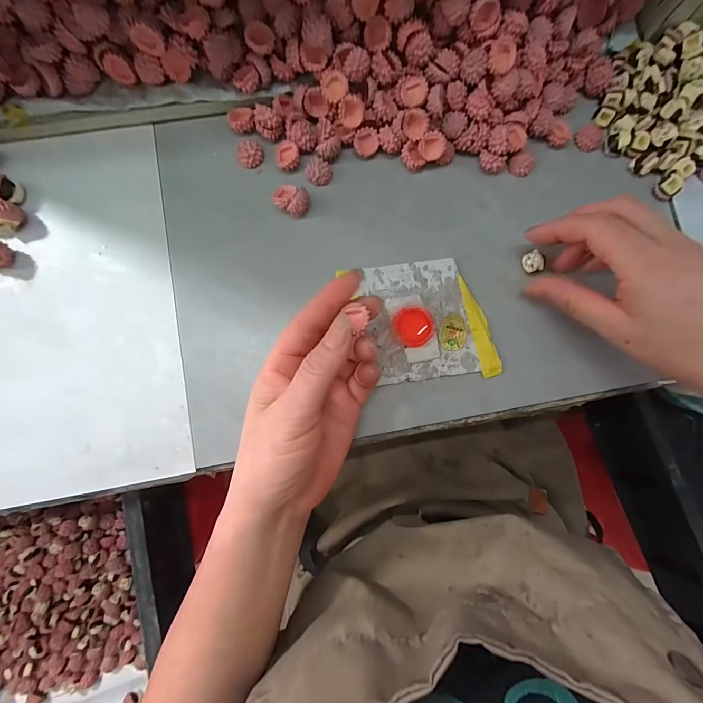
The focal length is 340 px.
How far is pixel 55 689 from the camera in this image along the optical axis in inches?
18.69

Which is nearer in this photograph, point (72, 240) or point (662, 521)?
point (72, 240)

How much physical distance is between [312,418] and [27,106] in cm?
31.0

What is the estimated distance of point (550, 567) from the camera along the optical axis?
0.20 meters

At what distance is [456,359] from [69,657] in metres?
0.67

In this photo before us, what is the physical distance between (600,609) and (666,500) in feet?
1.40

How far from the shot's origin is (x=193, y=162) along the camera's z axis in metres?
0.27

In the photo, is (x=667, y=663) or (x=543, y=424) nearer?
(x=667, y=663)

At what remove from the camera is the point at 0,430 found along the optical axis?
242 millimetres

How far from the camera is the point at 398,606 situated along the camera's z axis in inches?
8.74

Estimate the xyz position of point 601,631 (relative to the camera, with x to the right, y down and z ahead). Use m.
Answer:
(0.121, 0.136, 0.164)

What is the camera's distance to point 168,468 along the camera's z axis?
0.791 ft

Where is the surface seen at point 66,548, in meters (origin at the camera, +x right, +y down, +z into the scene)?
(-0.377, 0.261, 0.449)

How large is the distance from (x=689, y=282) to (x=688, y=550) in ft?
1.59

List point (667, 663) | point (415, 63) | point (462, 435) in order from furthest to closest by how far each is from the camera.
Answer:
point (462, 435) > point (415, 63) > point (667, 663)

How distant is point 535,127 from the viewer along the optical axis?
0.27 m

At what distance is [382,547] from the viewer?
0.26m

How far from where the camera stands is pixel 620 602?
17.7 centimetres

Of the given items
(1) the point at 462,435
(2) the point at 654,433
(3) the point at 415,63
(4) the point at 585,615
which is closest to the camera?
(4) the point at 585,615

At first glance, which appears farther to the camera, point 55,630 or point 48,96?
point 55,630

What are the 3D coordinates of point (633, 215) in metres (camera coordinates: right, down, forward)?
(0.169, -0.082, 0.204)

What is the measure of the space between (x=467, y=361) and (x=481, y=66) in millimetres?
210
